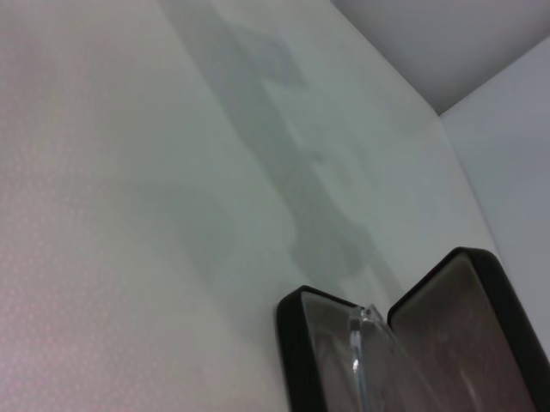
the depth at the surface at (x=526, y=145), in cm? ~60.4 centimetres
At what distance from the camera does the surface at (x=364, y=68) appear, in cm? ~55.7 centimetres
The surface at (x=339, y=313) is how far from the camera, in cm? ~23.9 centimetres
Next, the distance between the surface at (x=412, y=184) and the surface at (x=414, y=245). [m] ~0.095 metres
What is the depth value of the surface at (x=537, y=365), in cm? ~18.5 centimetres
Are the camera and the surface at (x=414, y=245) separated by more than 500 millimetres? no
